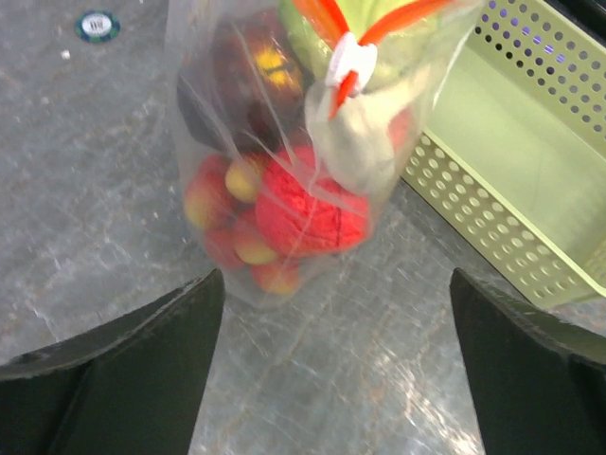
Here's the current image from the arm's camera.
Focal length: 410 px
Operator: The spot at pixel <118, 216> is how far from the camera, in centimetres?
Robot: around 34.7 centimetres
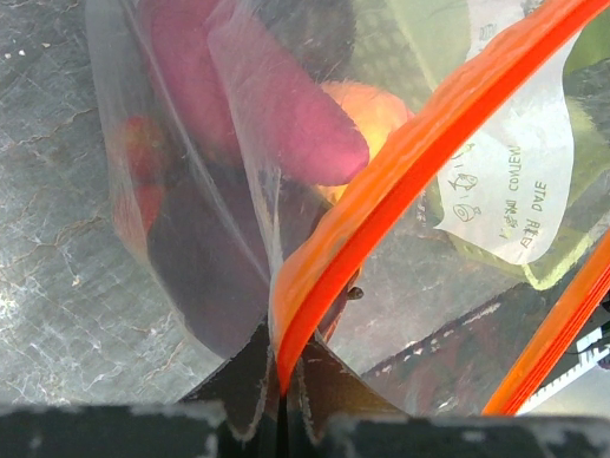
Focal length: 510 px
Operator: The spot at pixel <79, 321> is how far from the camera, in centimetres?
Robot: around 30.8 centimetres
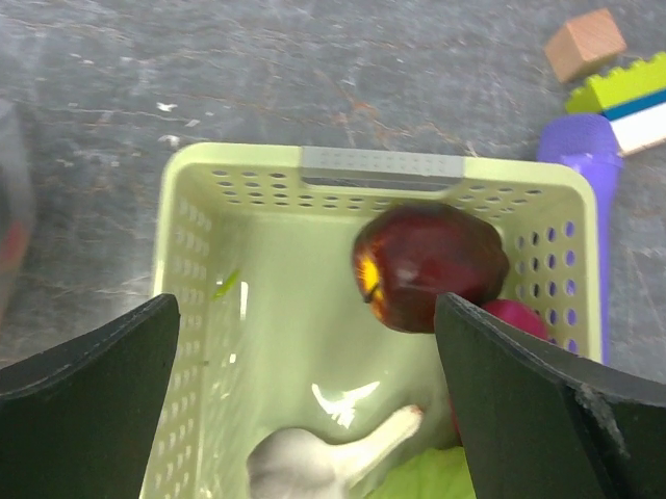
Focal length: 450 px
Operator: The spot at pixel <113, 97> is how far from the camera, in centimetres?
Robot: around 30.1 centimetres
